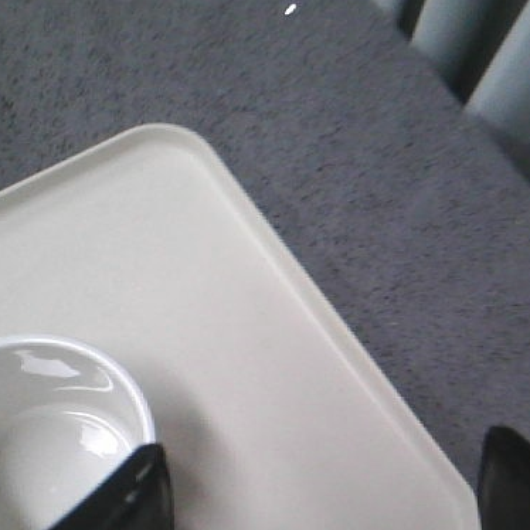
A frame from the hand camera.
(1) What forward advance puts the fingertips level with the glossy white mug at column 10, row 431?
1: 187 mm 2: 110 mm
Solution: 1: 187 mm
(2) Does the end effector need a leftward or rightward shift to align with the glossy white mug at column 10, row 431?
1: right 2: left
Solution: 2: left
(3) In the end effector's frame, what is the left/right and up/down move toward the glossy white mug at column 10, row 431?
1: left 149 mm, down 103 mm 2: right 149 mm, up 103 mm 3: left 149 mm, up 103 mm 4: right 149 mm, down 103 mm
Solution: 1: left 149 mm, down 103 mm
